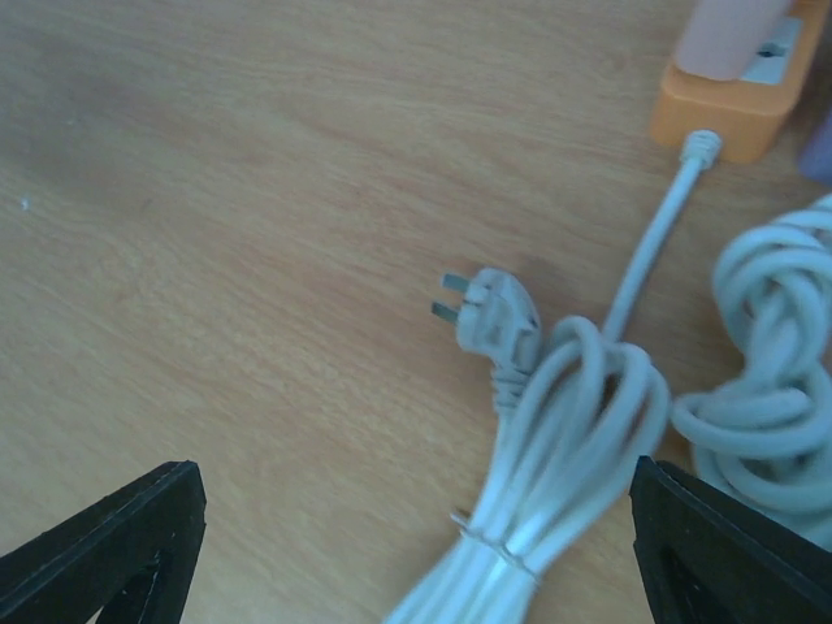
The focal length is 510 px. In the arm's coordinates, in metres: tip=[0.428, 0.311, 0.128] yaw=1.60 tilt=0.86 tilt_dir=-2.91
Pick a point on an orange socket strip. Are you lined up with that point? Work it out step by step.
Orange socket strip: at (744, 111)
Going straight down, the gripper lands at: (473, 502)
Gap right in the picture ≈ 0.111 m
Gap up in the picture ≈ 0.141 m
Picture right, in the arm's axes = (cos(yaw), sin(yaw)) = (cos(1.60), sin(1.60)) = (-0.029, 1.000)
Picture up, in the arm's axes = (-sin(yaw), cos(yaw)) = (-1.000, -0.029)
Move = gap right * picture right + gap up * picture up = 0.111 * (-0.029, 1.000) + 0.141 * (-1.000, -0.029) = (-0.144, 0.107) m
Goal = tip + move = (0.428, 0.311) + (-0.144, 0.107) = (0.284, 0.418) m
Distance to move = sqrt((-0.144)^2 + 0.107^2) = 0.179 m
Lined up (within 0.02 m)? 0.179 >= 0.02, so no
